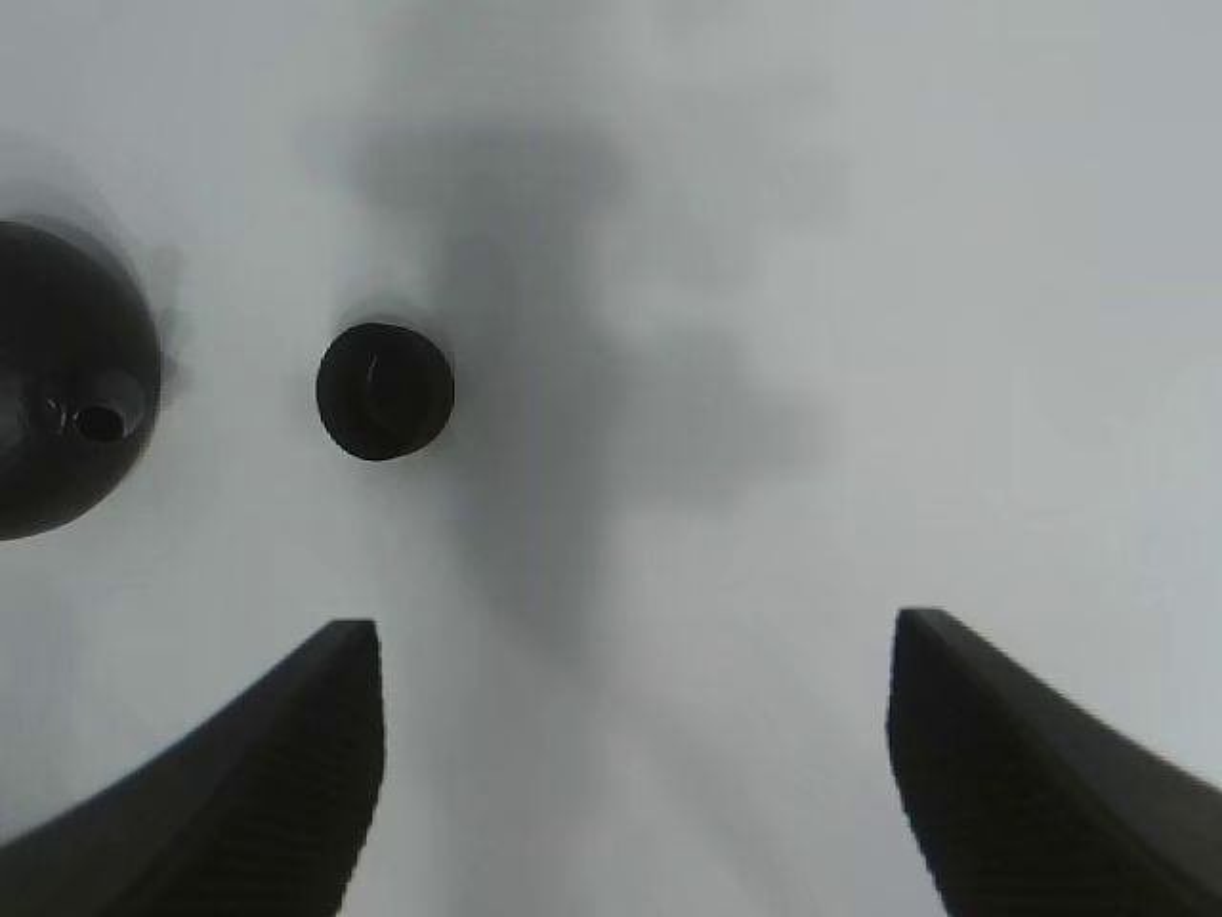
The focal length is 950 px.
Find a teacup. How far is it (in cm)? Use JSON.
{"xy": [384, 392], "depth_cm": 31.3}
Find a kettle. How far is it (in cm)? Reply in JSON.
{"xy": [58, 383], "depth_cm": 29.1}
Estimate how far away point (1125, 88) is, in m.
0.272
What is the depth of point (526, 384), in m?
0.337
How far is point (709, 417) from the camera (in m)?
0.318
